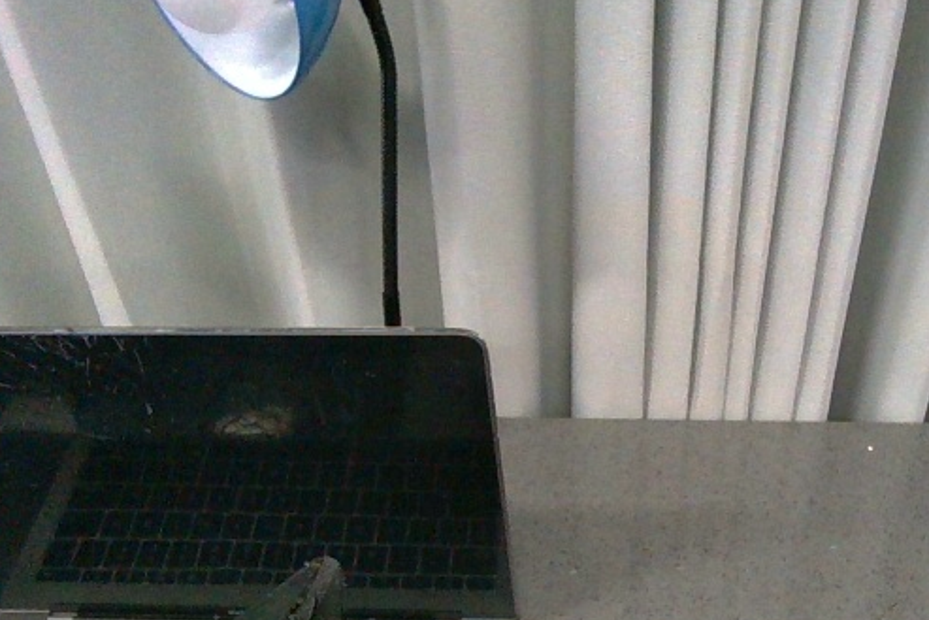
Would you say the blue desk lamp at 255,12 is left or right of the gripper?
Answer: left
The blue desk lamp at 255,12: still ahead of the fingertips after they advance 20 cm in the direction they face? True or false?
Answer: true
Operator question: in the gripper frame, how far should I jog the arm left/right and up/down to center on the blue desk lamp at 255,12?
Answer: left 16.4 cm, up 5.7 cm
